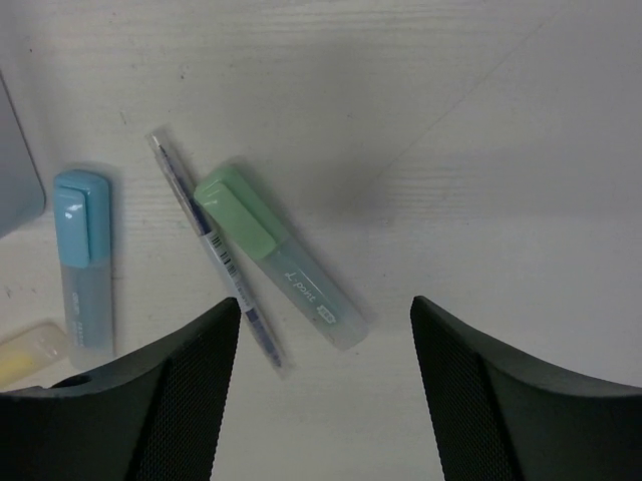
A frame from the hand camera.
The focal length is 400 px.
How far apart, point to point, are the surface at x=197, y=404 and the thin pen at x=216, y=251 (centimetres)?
11.4 cm.

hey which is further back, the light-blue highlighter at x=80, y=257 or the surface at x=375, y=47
The light-blue highlighter at x=80, y=257.

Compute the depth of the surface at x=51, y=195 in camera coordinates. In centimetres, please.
19.5 cm.

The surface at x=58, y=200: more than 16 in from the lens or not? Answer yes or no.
No.

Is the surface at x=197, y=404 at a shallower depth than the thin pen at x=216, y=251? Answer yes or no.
Yes.

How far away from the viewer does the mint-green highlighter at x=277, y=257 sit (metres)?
0.207 m.

